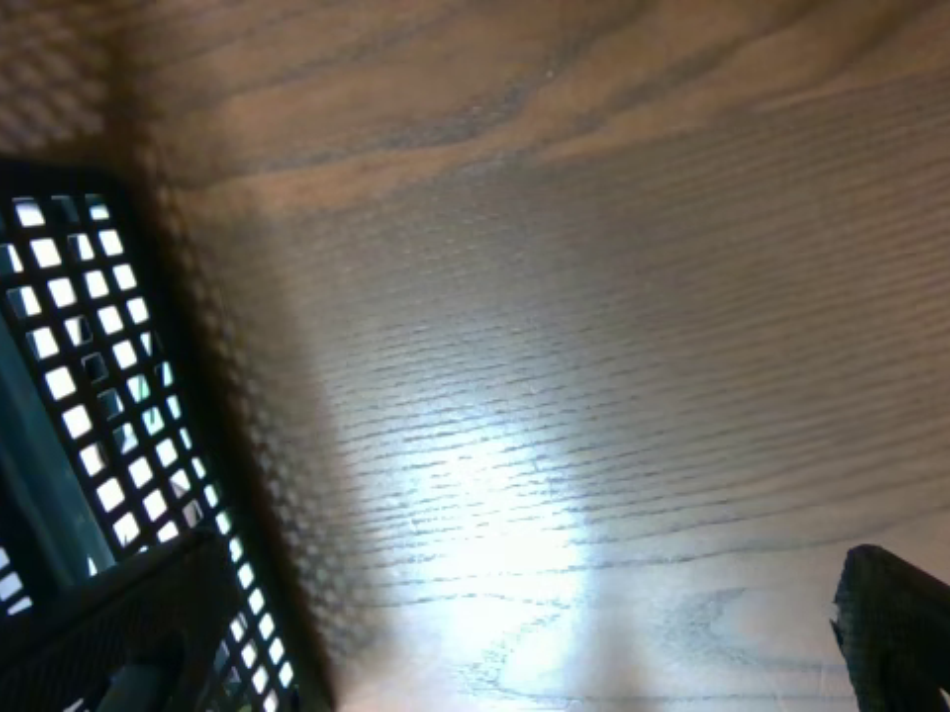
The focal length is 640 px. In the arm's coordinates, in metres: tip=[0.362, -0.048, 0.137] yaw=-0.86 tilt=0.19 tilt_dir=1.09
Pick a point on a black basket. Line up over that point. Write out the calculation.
Black basket: pixel (76, 408)
Where the gripper would land: (561, 346)
Offset right in the image ≈ -0.141 m
Offset up in the image ≈ -0.007 m
Image right, in the arm's axes = (cos(yaw), sin(yaw)) = (cos(-0.86), sin(-0.86)) = (0.652, -0.758)
Image up, in the arm's axes = (-sin(yaw), cos(yaw)) = (0.758, 0.652)
Move = offset right × image right + offset up × image up = -0.141 × (0.652, -0.758) + (-0.007) × (0.758, 0.652) = (-0.097, 0.102) m
Target = tip + move = (0.362, -0.048) + (-0.097, 0.102) = (0.265, 0.054) m
Distance to move = √((-0.097)² + 0.102²) = 0.141 m
Already lined up (within 0.02 m)? 0.141 ≥ 0.02, so no
